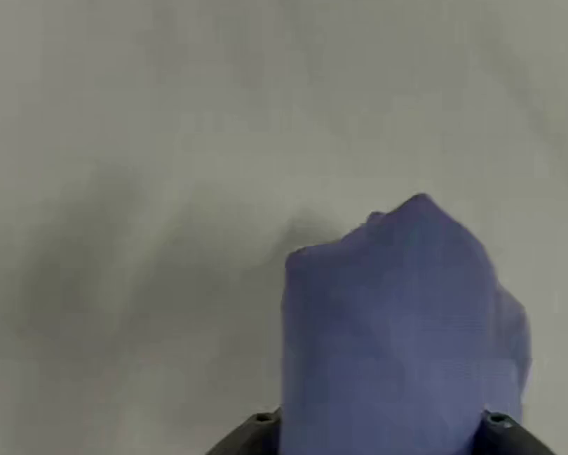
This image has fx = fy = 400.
* **pixel (397, 118) distance to camera:** 10.9 inches
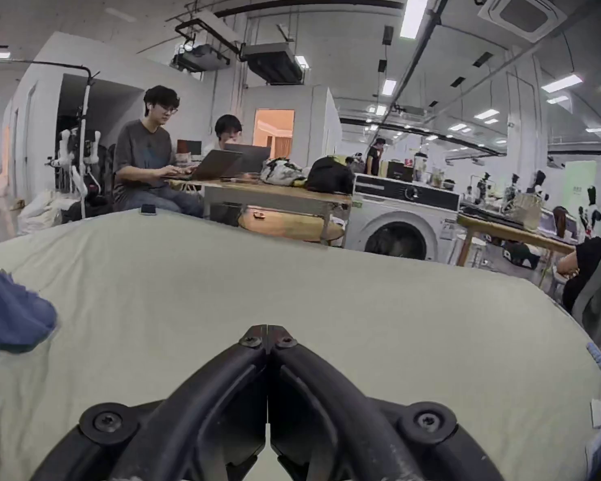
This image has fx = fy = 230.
* **pixel (149, 112) distance to camera:** 42.9 inches
